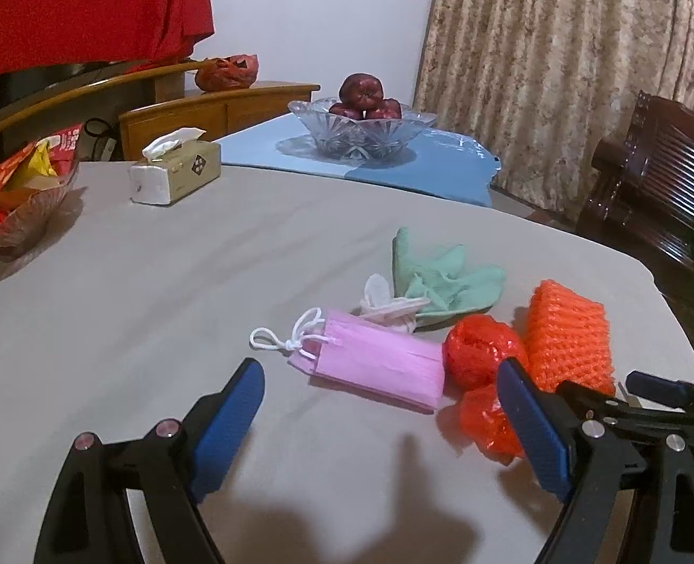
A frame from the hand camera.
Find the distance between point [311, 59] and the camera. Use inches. 59.3
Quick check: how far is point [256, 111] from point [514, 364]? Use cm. 127.7
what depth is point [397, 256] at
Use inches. 11.5
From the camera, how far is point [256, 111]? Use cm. 110.2
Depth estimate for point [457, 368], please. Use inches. 6.7
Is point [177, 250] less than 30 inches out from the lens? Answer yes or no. yes
